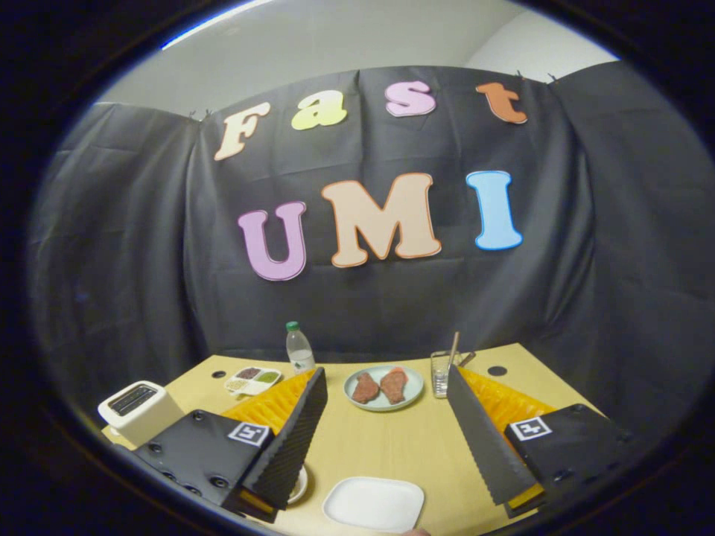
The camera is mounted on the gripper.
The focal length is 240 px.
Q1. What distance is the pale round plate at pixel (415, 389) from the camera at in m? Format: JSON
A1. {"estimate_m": 0.521}

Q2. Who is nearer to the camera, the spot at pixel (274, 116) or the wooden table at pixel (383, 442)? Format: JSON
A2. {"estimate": "wooden table at pixel (383, 442)"}

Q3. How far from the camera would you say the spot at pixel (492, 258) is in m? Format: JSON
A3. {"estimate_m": 0.696}

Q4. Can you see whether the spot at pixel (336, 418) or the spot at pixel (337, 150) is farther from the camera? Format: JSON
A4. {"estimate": "spot at pixel (337, 150)"}

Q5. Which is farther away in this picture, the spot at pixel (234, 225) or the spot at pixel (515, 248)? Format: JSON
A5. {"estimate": "spot at pixel (234, 225)"}

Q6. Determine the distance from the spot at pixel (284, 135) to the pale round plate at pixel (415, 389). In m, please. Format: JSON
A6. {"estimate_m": 1.099}

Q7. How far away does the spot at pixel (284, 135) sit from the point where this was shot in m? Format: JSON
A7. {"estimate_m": 0.824}

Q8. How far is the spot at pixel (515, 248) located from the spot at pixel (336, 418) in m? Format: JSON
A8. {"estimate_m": 0.765}

